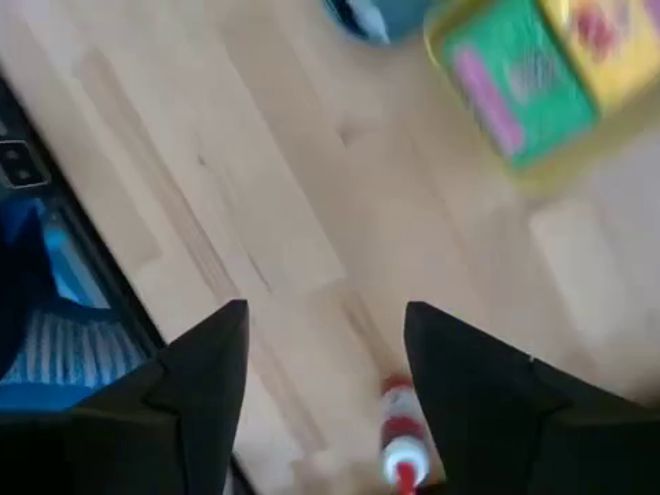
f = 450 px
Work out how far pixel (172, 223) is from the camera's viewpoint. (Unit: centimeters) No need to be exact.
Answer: Around 38cm.
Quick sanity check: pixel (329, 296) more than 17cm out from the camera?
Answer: Yes.
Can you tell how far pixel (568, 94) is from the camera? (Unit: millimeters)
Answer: It's 210mm away.
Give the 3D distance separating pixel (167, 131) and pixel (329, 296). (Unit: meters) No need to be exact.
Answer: That's roughly 0.19m.
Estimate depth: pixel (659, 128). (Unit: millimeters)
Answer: Roughly 325mm from the viewpoint.
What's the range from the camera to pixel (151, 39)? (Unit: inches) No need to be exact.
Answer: 14in from the camera.
